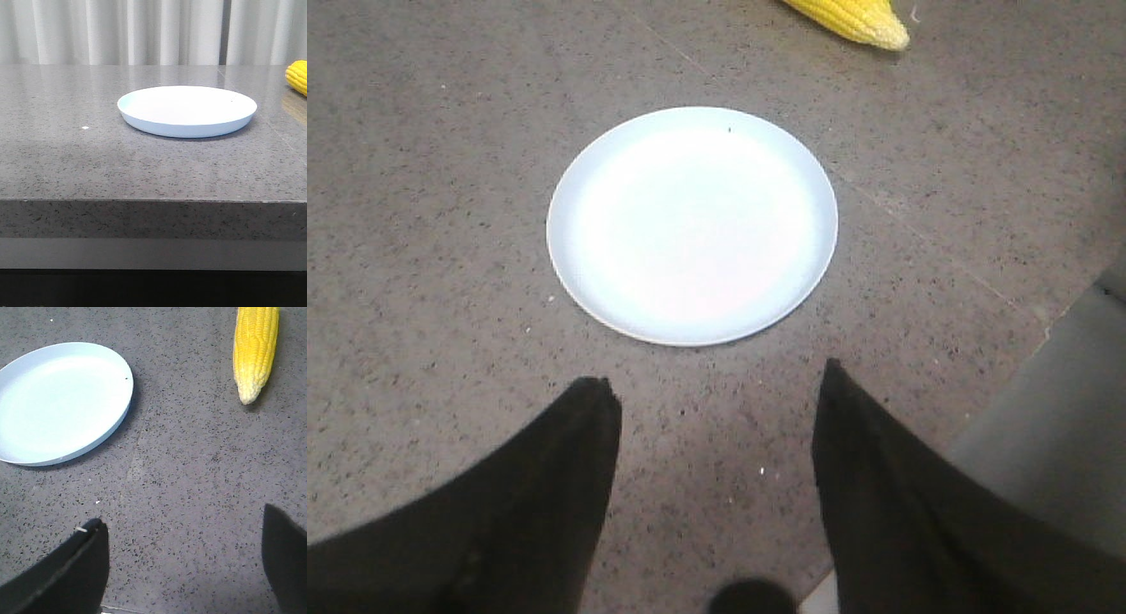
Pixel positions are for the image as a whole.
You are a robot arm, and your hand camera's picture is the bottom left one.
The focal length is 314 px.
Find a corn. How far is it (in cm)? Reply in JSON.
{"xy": [255, 346], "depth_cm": 34.3}
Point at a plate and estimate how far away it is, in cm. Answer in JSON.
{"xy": [56, 401], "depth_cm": 37.8}
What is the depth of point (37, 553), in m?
0.28
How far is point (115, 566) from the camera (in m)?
0.26
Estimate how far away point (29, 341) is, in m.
0.46
